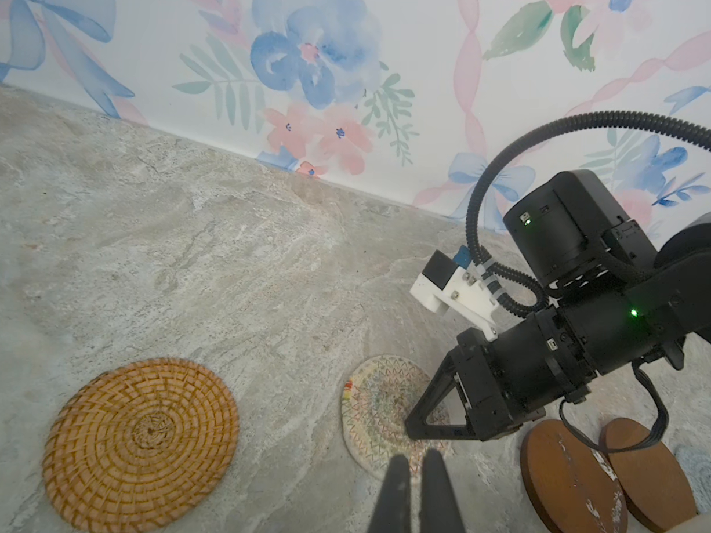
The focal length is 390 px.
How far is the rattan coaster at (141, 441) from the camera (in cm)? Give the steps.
True span ≈ 10.4 cm
Edges: (115, 370), (166, 524)
Span in pixels = √((166 − 115)² + (524 − 370)²) = 162 px
Distance = focal length × true span ÷ span in pixels = 390 × 10.4 ÷ 162 = 25.0 cm
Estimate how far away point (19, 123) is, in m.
0.389
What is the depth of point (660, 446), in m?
0.449
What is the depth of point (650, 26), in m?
0.501
